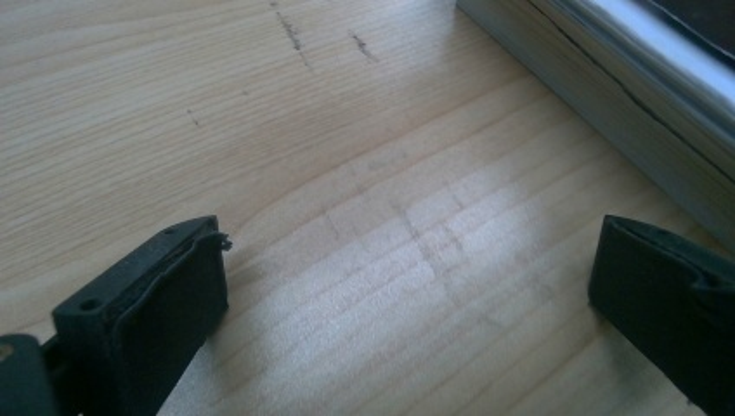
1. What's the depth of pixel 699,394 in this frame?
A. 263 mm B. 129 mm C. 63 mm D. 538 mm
C
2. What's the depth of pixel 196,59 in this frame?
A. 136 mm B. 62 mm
A
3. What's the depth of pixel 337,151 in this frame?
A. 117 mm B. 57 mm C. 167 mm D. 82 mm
A
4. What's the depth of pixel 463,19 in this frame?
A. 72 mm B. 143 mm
B
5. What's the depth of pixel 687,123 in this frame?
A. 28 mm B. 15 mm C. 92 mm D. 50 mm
C
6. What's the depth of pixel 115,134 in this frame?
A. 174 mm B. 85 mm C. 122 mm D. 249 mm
C
